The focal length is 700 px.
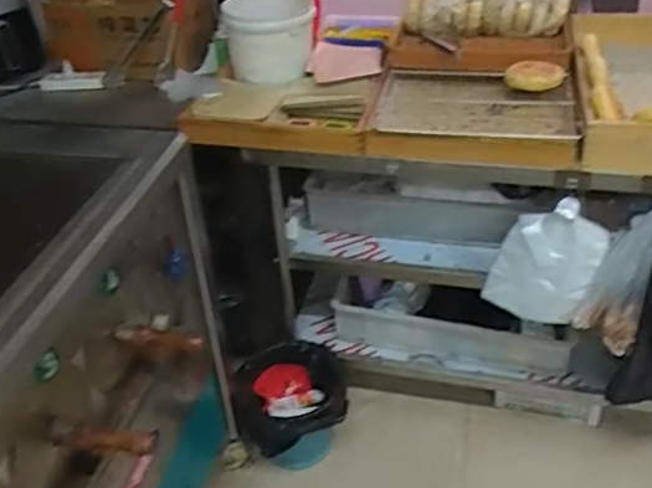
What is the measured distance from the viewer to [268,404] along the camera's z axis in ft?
5.958

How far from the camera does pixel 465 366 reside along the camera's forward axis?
186.9 centimetres

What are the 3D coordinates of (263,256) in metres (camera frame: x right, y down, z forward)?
(-0.170, 0.033, 1.931)

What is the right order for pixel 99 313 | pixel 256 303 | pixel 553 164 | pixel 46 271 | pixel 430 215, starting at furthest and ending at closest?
1. pixel 256 303
2. pixel 430 215
3. pixel 553 164
4. pixel 99 313
5. pixel 46 271

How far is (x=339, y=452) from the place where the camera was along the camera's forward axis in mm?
1840

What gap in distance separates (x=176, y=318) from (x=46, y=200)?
0.335m

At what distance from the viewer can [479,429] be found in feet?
6.189

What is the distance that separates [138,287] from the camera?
4.171ft

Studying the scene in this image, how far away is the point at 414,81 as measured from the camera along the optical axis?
1647 mm

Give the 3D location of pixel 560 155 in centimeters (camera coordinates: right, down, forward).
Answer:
(45.5, -17.1, 134.9)

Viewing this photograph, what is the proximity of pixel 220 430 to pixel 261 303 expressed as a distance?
37.5 centimetres

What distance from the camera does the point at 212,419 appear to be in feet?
5.661

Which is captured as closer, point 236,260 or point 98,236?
point 98,236

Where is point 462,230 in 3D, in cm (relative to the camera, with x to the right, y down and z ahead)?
(33.4, -3.4, 171.6)

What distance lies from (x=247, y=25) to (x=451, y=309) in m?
0.877

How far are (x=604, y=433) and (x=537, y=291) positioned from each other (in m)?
0.585

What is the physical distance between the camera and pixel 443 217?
171.4 centimetres

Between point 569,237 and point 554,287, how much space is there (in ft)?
0.378

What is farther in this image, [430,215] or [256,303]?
[256,303]

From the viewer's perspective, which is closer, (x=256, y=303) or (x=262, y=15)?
(x=262, y=15)

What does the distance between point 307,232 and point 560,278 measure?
0.631 m

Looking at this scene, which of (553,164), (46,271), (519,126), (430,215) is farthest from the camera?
(430,215)

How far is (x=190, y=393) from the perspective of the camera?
1.657 m
